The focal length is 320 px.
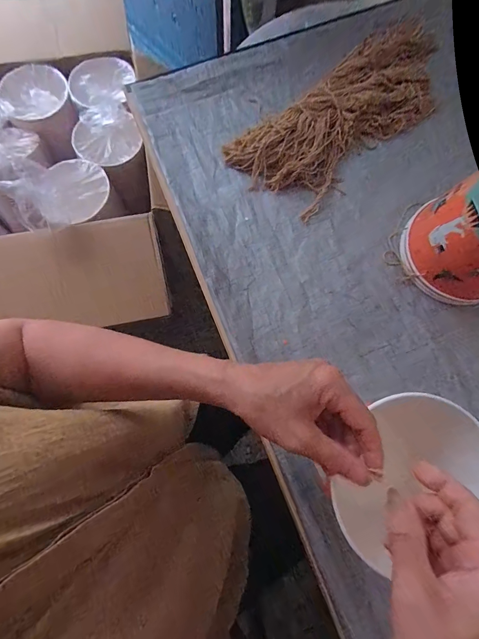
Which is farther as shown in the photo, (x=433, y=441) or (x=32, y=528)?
(x=433, y=441)

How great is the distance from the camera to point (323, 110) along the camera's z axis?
19.70 inches

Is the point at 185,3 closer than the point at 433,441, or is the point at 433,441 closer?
the point at 433,441

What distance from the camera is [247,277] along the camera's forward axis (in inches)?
18.72

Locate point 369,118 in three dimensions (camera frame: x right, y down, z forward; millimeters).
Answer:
(211, -325, 520)

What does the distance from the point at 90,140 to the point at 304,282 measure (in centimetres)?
65.1

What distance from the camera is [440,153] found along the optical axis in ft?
1.689

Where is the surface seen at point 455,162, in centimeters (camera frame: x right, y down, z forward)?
(34.3, -24.9, 50.9)

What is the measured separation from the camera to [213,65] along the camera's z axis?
54.7cm

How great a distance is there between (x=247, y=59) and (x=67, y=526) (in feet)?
2.252

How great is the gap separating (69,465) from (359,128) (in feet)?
1.946

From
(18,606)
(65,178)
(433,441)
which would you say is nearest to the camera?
(18,606)

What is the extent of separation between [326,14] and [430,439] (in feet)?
2.420

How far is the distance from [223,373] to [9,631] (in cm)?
18.3

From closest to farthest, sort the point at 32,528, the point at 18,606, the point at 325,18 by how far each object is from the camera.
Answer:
the point at 18,606
the point at 32,528
the point at 325,18

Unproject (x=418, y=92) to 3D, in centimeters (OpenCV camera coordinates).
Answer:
(29.7, -37.6, 53.2)

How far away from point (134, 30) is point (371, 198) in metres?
1.299

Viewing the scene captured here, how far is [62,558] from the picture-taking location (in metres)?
0.184

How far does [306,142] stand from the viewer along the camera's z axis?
489mm

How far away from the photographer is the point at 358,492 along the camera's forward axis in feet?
1.392

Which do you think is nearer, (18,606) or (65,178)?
(18,606)

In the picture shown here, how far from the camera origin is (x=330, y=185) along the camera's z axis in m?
0.506

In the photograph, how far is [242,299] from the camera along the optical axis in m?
0.469
